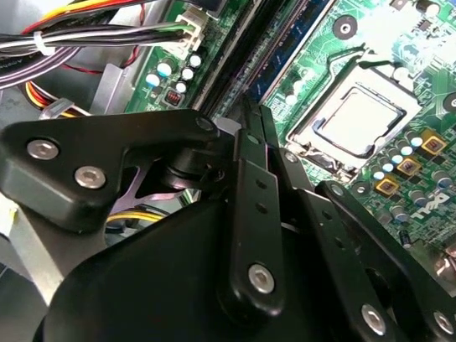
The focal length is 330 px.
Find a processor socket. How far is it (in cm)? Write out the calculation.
Location: (365, 109)
Edges: (315, 163), (391, 79)
Span in the image = sqrt((391 - 315)**2 + (163 - 79)**2) = 113 px
Real span ~ 6.5 cm
Depth = focal length * real span / span in the image = 330 * 6.5 / 113 = 19.0 cm
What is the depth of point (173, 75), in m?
0.18
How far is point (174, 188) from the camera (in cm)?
11.4
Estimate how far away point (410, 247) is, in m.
0.23
